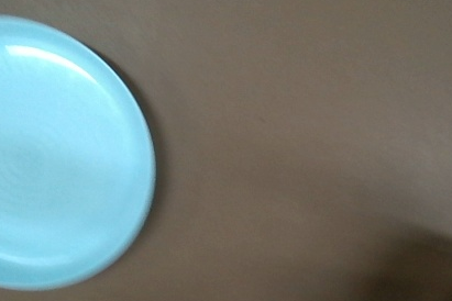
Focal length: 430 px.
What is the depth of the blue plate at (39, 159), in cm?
30.1
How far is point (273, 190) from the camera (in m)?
0.33
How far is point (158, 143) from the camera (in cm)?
31.4
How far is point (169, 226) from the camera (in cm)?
33.0
